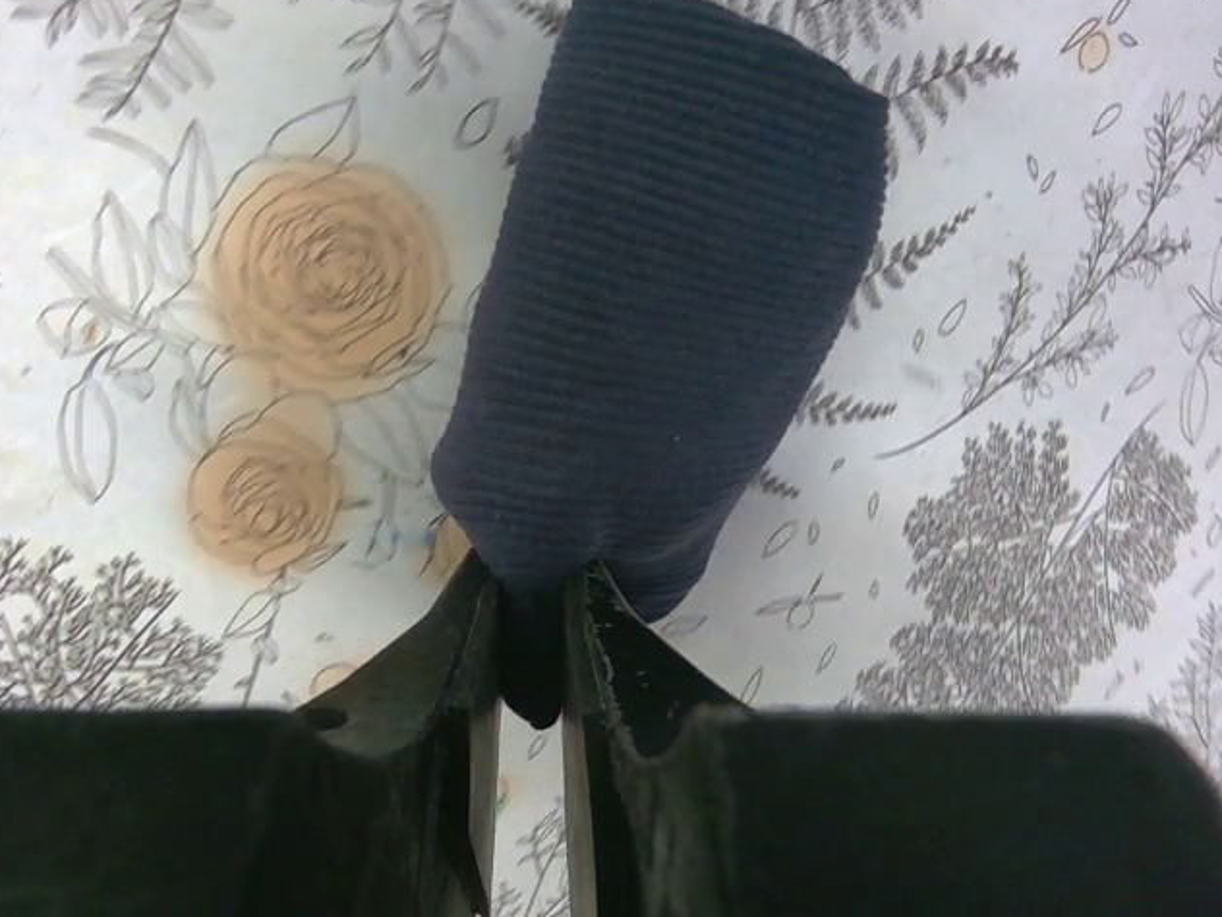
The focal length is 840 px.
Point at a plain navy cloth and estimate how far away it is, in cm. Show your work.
Position in the image: (689, 225)
Opposite edges: (491, 266), (814, 373)
Size in pixels = sqrt((814 - 491)**2 + (373 - 266)**2) = 340 px
Actual size ~ 5.1 cm
Depth = focal length * actual size / size in pixels = 840 * 5.1 / 340 = 12.6 cm
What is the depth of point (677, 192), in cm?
11.4
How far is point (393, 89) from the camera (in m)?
0.136
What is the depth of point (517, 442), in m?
0.121
